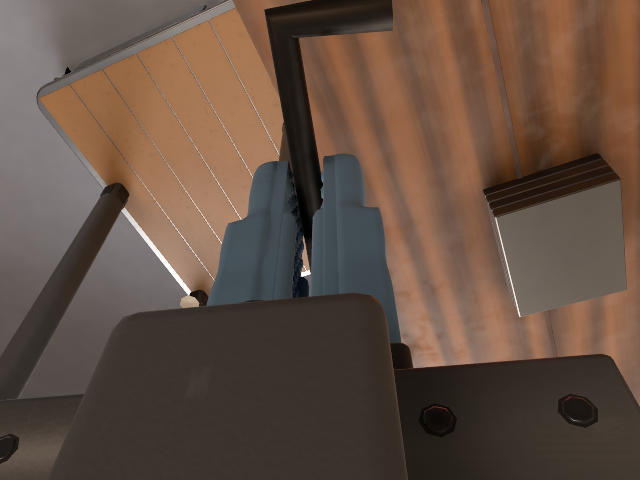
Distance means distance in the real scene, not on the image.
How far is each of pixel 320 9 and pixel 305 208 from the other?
55 millimetres

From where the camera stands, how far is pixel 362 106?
49.5cm

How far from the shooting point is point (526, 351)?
72.1cm

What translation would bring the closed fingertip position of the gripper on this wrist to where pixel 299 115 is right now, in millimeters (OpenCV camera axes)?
(-3, -19, -26)

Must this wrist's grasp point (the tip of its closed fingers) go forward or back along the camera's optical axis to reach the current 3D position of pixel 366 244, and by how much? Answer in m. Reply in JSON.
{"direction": "back", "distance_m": 0.045}

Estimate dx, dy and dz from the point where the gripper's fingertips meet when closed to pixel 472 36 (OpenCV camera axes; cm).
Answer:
(13.8, -16.8, 29.6)

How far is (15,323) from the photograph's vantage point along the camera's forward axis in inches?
72.67

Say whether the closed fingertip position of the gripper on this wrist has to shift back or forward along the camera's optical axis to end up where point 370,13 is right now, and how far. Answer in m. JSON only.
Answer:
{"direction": "back", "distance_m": 0.042}

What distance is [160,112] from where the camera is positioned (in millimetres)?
1184

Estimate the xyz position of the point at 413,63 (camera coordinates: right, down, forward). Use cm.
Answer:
(8.6, -16.3, 46.9)

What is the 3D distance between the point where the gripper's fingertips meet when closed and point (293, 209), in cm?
1.2

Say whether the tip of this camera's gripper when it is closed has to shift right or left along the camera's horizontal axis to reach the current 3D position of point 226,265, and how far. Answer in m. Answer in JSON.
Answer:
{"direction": "left", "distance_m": 0.019}

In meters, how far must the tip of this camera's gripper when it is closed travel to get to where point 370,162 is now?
0.386

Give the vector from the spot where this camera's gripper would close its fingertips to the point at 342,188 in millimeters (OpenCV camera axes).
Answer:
(8, 0, -26)

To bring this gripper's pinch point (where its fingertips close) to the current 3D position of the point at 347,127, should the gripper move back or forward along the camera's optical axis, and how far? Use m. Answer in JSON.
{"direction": "forward", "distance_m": 0.351}

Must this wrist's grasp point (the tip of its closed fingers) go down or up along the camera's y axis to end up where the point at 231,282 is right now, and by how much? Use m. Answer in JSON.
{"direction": "down", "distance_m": 0.023}

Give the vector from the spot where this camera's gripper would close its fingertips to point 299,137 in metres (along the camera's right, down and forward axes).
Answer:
(-0.003, -0.014, -0.023)

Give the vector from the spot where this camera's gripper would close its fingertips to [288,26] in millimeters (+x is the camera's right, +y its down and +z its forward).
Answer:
(-5, -36, -40)

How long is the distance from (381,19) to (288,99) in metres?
0.029
